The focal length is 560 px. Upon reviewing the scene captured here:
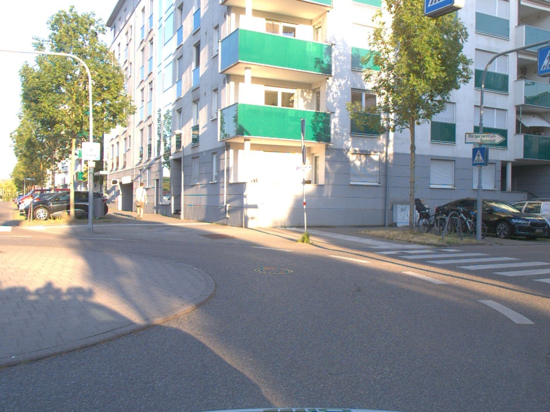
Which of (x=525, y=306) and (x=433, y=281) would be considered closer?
(x=525, y=306)

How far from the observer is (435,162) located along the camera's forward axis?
27.7 m

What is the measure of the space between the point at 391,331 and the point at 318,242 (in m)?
11.8

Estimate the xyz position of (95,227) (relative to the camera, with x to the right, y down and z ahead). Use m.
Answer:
(-8.06, 0.92, 24.95)

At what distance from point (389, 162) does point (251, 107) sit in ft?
23.1

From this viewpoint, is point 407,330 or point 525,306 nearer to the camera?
point 407,330

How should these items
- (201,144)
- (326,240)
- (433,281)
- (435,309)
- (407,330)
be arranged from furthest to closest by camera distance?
(201,144)
(326,240)
(433,281)
(435,309)
(407,330)

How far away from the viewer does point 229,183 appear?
78.7ft

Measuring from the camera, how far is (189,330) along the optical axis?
21.4 ft

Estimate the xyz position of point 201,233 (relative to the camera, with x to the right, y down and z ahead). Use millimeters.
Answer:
(-2803, 1020, 21319)

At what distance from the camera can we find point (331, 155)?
24.6 m

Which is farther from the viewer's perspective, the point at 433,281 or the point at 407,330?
the point at 433,281

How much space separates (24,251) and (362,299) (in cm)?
906

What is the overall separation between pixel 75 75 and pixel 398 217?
15.7 metres

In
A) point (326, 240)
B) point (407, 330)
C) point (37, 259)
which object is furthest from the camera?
point (326, 240)

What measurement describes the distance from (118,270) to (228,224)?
13.1m

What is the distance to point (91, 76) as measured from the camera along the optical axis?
24.2 metres

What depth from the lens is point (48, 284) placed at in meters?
9.24

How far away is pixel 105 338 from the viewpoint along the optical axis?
236 inches

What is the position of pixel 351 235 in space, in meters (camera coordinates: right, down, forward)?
(2.87, 1.06, 20.84)

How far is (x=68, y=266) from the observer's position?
37.3ft

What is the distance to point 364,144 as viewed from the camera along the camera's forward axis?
2543 cm

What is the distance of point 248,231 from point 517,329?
15.6 m
